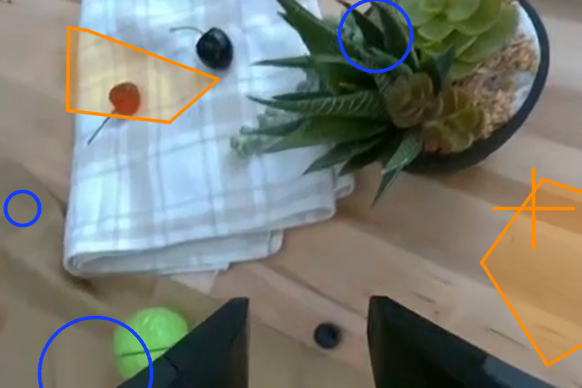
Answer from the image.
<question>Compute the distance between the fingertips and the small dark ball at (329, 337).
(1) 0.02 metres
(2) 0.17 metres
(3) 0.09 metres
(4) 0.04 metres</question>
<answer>2</answer>
